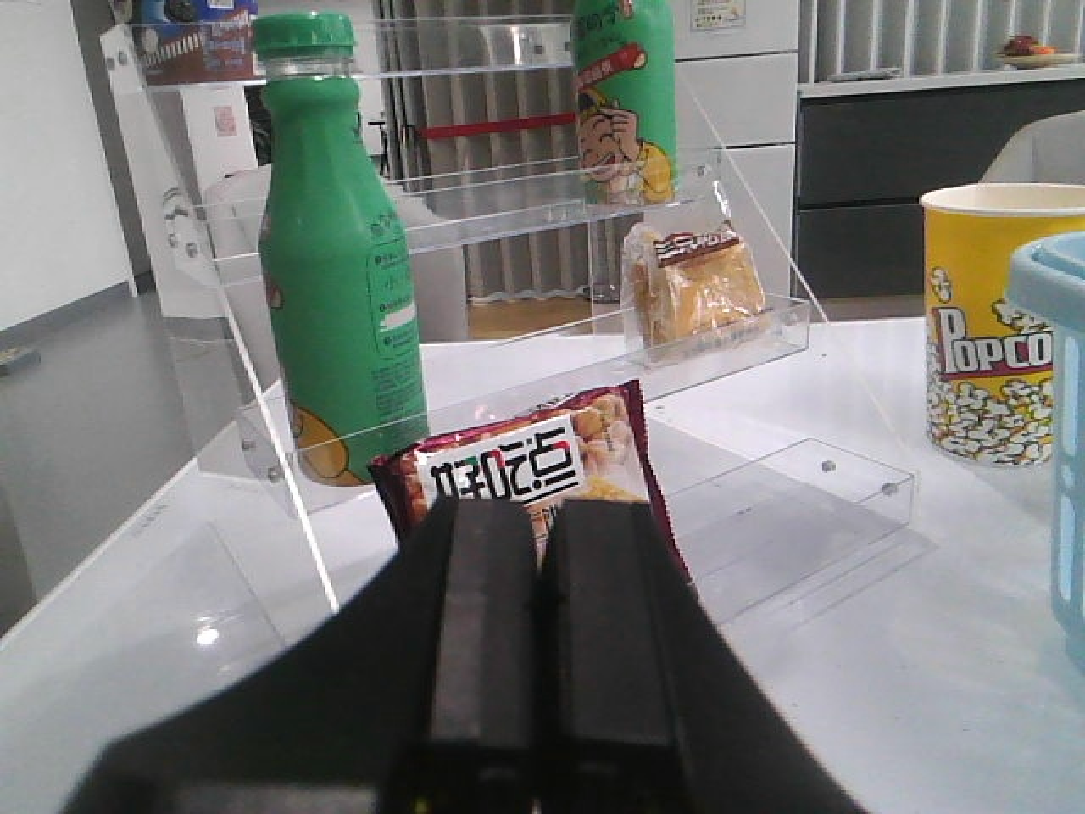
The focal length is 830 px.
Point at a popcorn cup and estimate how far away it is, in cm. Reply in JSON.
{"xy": [999, 321], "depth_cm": 53.6}
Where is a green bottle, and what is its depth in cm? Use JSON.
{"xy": [339, 270], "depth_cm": 35.9}
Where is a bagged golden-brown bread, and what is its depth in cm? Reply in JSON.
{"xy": [690, 285], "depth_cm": 49.6}
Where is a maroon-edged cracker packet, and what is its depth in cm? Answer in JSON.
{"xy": [534, 467], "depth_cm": 37.9}
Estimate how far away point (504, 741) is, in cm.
7.2
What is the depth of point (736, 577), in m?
0.472
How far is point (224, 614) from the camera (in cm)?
47.6
